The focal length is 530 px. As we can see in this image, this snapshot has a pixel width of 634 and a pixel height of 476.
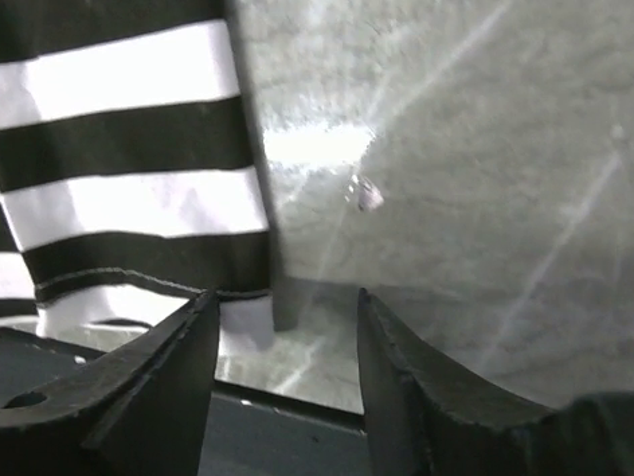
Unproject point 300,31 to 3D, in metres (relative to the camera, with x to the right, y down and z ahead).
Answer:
(-0.004, -0.051, 0.130)

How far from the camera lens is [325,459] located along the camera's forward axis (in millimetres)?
179

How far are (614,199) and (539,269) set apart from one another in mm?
23

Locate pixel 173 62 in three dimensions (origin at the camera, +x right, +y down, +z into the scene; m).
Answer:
(-0.039, -0.048, 0.144)

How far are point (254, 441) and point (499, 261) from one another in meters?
0.112

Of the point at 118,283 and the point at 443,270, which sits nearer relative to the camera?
the point at 443,270

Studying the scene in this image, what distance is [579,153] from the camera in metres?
0.116

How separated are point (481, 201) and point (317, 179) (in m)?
0.043

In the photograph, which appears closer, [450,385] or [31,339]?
[450,385]

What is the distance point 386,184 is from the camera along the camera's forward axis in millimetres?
136

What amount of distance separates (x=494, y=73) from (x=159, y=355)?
0.092 m

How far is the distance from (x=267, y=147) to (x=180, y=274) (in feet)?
0.169

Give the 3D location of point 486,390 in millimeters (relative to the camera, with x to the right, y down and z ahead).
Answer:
(26, 24, 82)

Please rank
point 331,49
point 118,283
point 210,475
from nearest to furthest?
point 331,49, point 118,283, point 210,475

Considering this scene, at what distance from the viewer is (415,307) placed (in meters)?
0.146

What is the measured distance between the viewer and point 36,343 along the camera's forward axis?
8.84 inches

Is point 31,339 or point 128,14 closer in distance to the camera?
point 128,14

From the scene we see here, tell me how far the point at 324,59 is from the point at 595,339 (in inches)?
3.77

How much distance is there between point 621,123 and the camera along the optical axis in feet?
0.364

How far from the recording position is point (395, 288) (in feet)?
0.480

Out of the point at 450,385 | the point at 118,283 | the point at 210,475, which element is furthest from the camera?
the point at 210,475

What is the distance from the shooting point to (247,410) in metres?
0.186

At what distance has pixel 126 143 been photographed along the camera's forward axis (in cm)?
15.9
